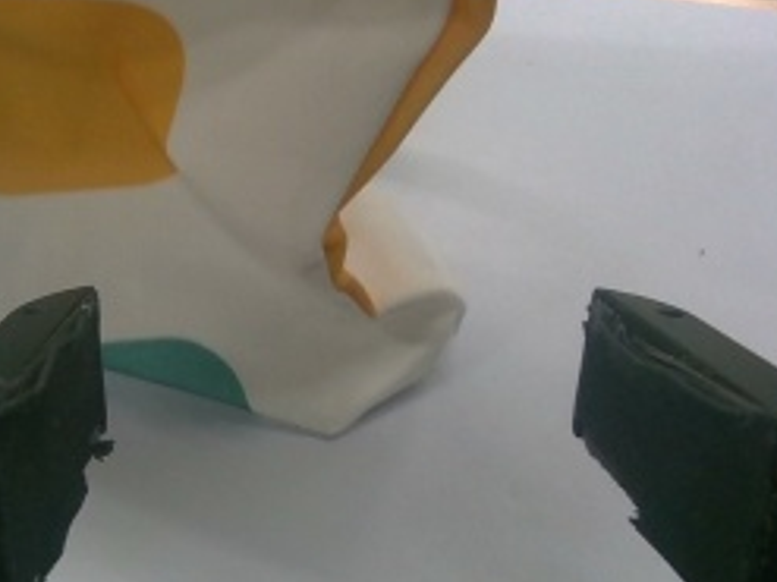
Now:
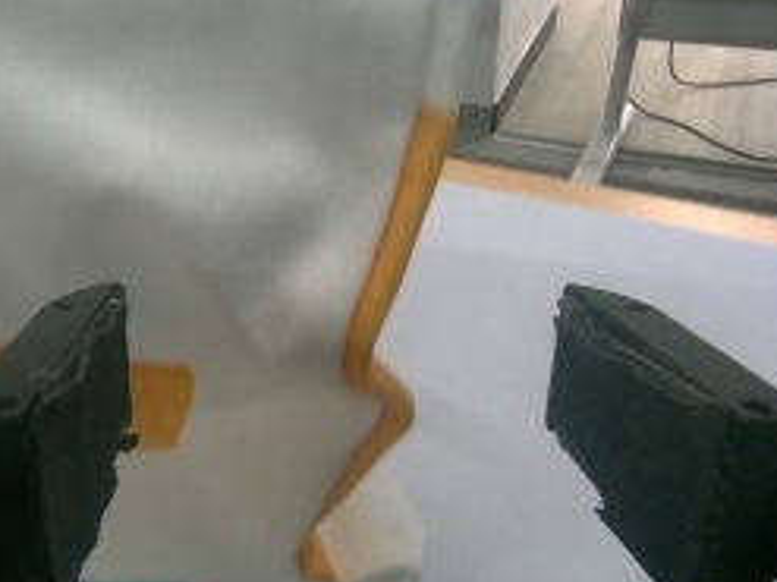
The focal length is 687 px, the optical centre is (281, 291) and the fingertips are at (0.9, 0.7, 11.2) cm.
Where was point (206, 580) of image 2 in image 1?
[202, 332]
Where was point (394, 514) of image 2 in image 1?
[424, 250]
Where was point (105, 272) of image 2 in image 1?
out of view
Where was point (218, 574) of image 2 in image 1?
[217, 322]
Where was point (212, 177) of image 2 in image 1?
out of view
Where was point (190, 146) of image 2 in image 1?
out of view
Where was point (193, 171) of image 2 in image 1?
out of view
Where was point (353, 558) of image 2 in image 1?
[386, 277]
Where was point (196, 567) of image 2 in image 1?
[190, 316]
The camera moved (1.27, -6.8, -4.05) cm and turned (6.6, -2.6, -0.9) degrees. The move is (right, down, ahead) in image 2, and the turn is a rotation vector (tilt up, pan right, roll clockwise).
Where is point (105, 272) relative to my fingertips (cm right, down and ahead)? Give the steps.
Same point in image 1: out of view, so can't triangulate
Estimated depth ≈ 14.2 cm
Right of the camera = (x - centre x) × depth / focal length = (105 - 281) × 14.2 / 687 = -3.6 cm
Down from the camera = (y - centre y) × depth / focal length = (272 - 291) × 14.2 / 687 = -0.4 cm
From the fingertips = (right, down, depth) - fingertips = (-3.6, -0.4, 14.2) - (0.9, 0.7, 11.2) = (-4.5, -1.1, 3.0) cm
If I closed now, would that point be between the fingertips? no
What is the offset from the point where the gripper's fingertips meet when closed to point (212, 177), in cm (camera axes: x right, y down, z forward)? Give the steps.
Same point in image 1: out of view, so can't triangulate
Estimated depth ≈ 13.4 cm
Right of the camera = (x - centre x) × depth / focal length = (212 - 281) × 13.4 / 687 = -1.3 cm
Down from the camera = (y - centre y) × depth / focal length = (177 - 291) × 13.4 / 687 = -2.2 cm
From the fingertips = (right, down, depth) - fingertips = (-1.3, -2.2, 13.4) - (0.9, 0.7, 11.2) = (-2.2, -2.9, 2.2) cm
If I closed now, would that point be between the fingertips? no
